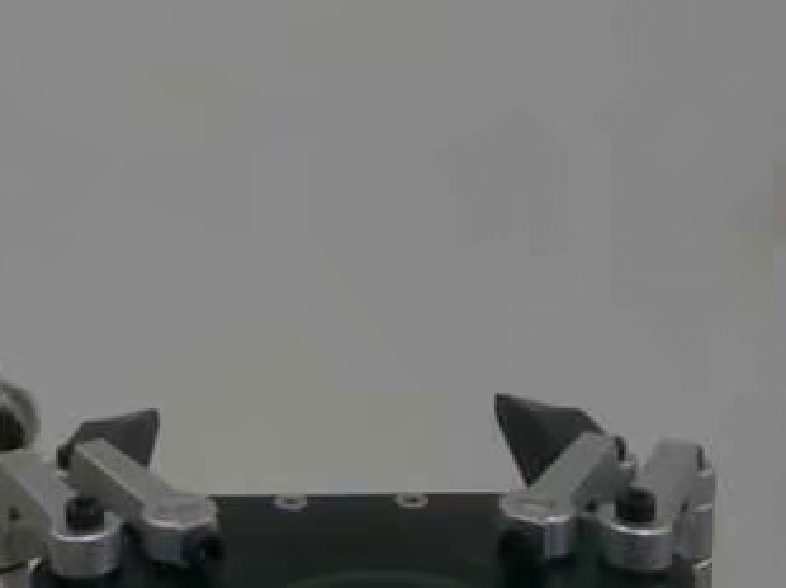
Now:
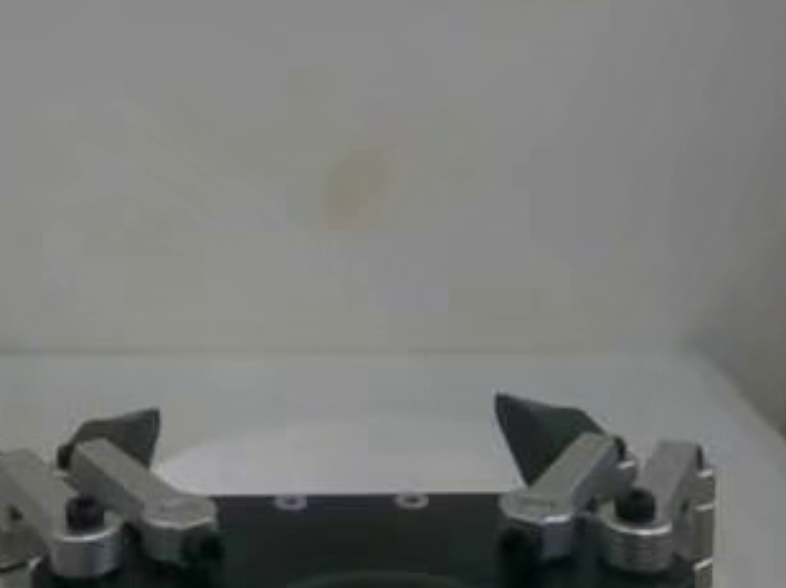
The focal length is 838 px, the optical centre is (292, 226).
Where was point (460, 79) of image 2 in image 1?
[699, 344]
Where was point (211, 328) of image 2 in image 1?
out of view
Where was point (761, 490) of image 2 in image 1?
out of view
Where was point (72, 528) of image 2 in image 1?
on the gripper
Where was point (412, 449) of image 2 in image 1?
out of view
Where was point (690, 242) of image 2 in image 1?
out of view
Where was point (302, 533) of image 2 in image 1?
on the gripper
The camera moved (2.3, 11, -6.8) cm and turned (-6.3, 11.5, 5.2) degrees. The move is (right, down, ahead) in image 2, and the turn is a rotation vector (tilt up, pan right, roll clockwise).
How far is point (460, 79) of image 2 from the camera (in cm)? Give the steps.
Match in image 1: (699, 344)
Lens distortion: small
With the camera's turn undone = (699, 344) rotated by (6.3, -11.5, -5.2) degrees = (509, 219)
Shift in y = 219 - 79 = 140 px
Pixels from centre = 219 - 226 = -7 px
Depth = (focal length * move down - pixels from centre * move ahead) / shift = (838 * 11 - (-7) * (-6.8)) / 140 = (9218 - 47.6) / 140 = 9170.4 / 140 = 65.5 cm
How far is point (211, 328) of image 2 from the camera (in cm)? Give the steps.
Match in image 1: out of view, so can't triangulate
Estimated depth ≈ 71.6 cm
